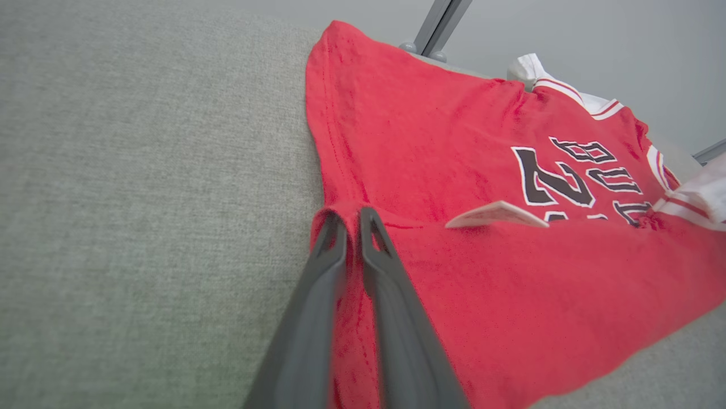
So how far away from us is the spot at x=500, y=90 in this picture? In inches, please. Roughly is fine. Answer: 10
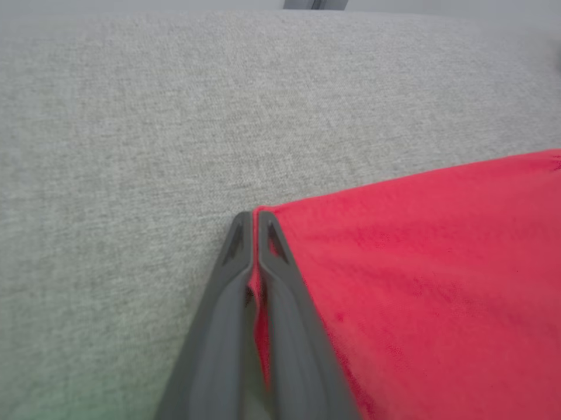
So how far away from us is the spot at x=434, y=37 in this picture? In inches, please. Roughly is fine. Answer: 8
